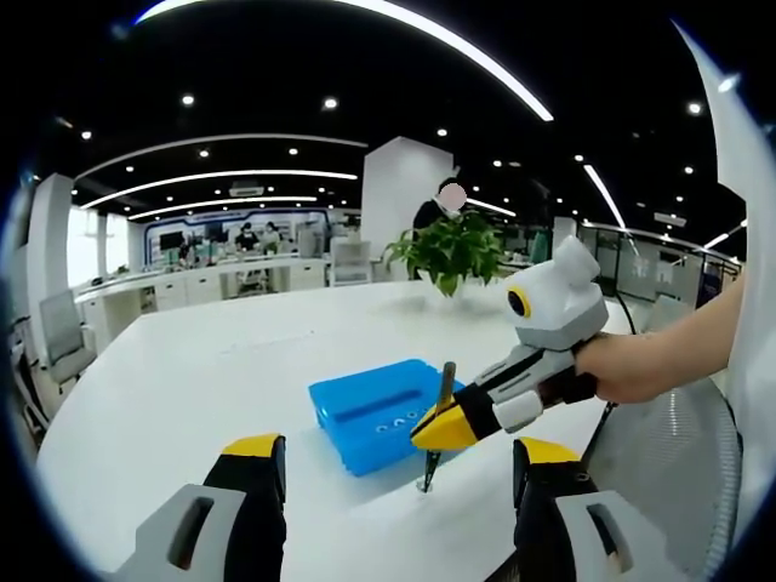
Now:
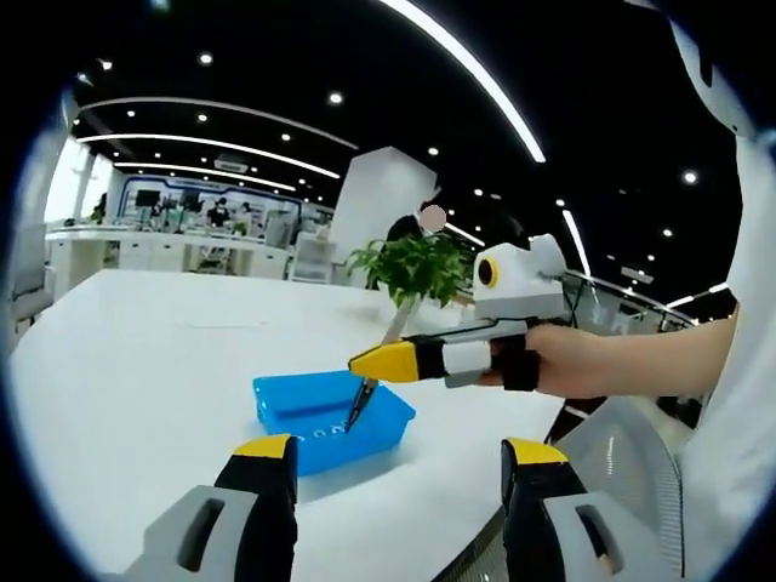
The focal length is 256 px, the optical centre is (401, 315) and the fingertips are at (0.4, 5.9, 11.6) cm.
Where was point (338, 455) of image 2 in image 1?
[400, 448]
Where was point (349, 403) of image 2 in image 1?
[414, 392]
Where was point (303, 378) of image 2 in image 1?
[359, 377]
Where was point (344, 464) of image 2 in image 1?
[407, 457]
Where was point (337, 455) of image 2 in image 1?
[399, 448]
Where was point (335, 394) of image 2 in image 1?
[395, 387]
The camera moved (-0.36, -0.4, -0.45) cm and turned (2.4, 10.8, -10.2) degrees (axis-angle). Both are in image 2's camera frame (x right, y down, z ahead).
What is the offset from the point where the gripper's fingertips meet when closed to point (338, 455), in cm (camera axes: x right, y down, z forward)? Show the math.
Same point in image 1: (400, 448)
Lens distortion: too large to triangulate
Depth by eye ≈ 22.9 cm
Right of the camera ≈ -6.4 cm
Down from the camera ≈ 14.3 cm
Offset = (right, down, depth) − fingertips = (-6.4, 14.3, 22.9) − (0.4, 5.9, 11.6) = (-6.8, 8.4, 11.3) cm
Is that point where the fingertips would close? no
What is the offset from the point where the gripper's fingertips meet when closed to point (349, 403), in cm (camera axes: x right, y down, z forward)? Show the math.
Same point in image 1: (414, 392)
Lens distortion: small
Corrected for the turn = (414, 392) rotated by (-2.4, -10.8, 10.2) degrees = (350, 402)
Parallax in x = 350 − 349 = 1 px, too small to triangulate
Depth by eye ≈ 35.4 cm
Right of the camera ≈ -7.6 cm
Down from the camera ≈ 12.7 cm
Offset = (right, down, depth) − fingertips = (-7.6, 12.7, 35.4) − (0.4, 5.9, 11.6) = (-8.0, 6.8, 23.8) cm
Is that point where the fingertips would close? no
